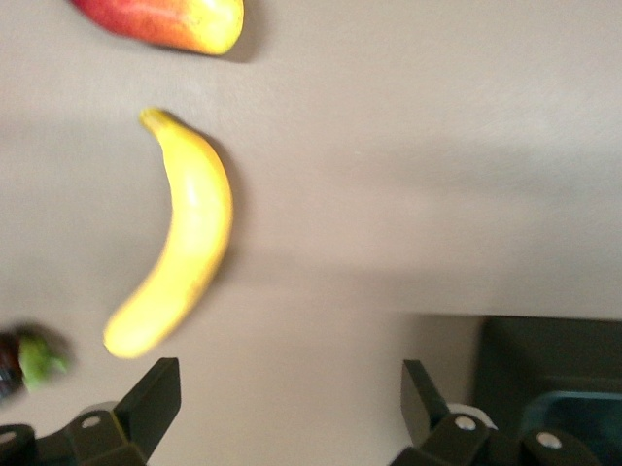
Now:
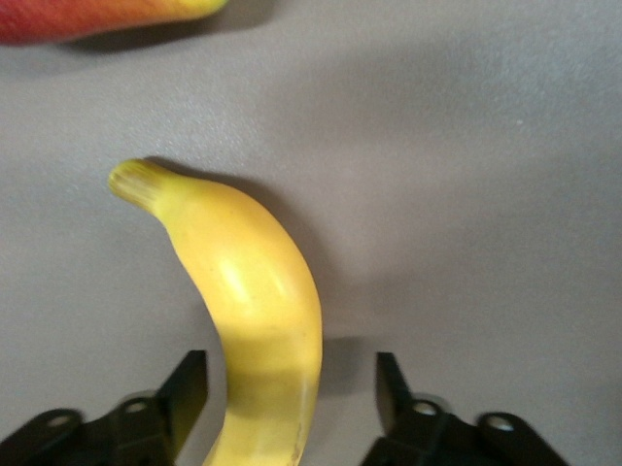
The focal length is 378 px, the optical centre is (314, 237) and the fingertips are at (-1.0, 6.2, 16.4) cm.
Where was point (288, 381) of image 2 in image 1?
[203, 247]
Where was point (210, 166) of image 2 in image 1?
[196, 125]
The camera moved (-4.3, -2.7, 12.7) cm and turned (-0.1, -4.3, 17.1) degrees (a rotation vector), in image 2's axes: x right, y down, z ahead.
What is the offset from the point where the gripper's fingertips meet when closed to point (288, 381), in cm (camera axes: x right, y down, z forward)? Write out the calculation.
In image 1: (203, 247)
Lens distortion: small
Without the rotation = (203, 247) rotated by (0.1, 4.3, -17.1) degrees = (240, 274)
Parallax in y = 274 - 381 = -107 px
Pixels from centre = 274 - 237 = 37 px
Depth = (focal length * move down - pixels from centre * move ahead) / parallax = (378 * (-2.7) - 37 * 12.7) / (-107) = (-1020.6 - 469.9) / (-107) = -1490.5 / (-107) = 13.9 cm
Right of the camera = (x - centre x) * depth / focal length = (288 - 314) * 13.9 / 378 = -1.0 cm
Down from the camera = (y - centre y) * depth / focal length = (381 - 237) * 13.9 / 378 = 5.3 cm
Offset = (right, down, depth) - fingertips = (-1.0, 5.3, 13.9) - (-1.0, 6.2, 16.4) = (0.0, -0.9, -2.5) cm
Would closing now pinch that exact spot? maybe
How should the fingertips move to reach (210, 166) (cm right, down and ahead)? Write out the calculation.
In image 1: (196, 125)
Lens distortion: small
Without the rotation = (196, 125) rotated by (0.1, 4.3, -17.1) degrees = (199, 162)
Parallax in x = 199 - 210 = -11 px
Pixels from centre = 199 - 314 = -115 px
Depth = (focal length * move right - pixels from centre * move ahead) / parallax = (378 * (-4.3) - (-115) * 12.7) / (-11) = (-1625.4 - (-1460.5)) / (-11) = -164.9 / (-11) = 15.0 cm
Right of the camera = (x - centre x) * depth / focal length = (210 - 314) * 15.0 / 378 = -4.1 cm
Down from the camera = (y - centre y) * depth / focal length = (166 - 237) * 15.0 / 378 = -2.8 cm
Offset = (right, down, depth) - fingertips = (-4.1, -2.8, 15.0) - (-1.0, 6.2, 16.4) = (-3.1, -9.0, -1.4) cm
Would closing now pinch that exact spot? no
